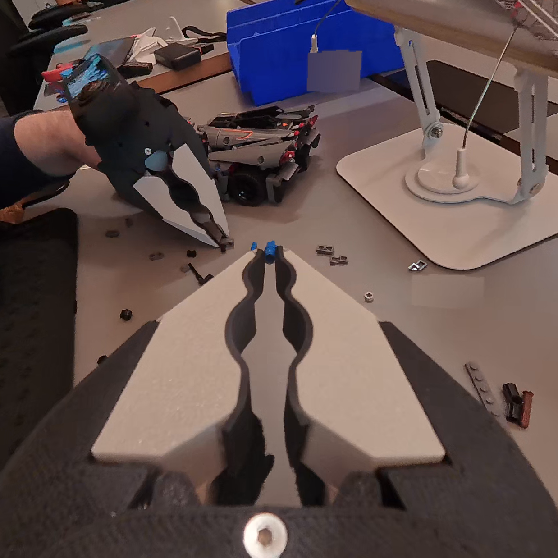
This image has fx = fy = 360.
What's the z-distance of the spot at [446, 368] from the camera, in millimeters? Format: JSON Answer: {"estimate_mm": 259}
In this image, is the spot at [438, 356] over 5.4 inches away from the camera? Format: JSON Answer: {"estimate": true}
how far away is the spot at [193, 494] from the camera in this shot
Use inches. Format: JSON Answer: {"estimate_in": 2.2}
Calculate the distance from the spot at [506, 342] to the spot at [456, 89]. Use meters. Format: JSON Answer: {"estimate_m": 0.434}
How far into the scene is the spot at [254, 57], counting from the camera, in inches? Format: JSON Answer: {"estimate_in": 22.1}
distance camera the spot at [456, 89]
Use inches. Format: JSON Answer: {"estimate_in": 21.3}
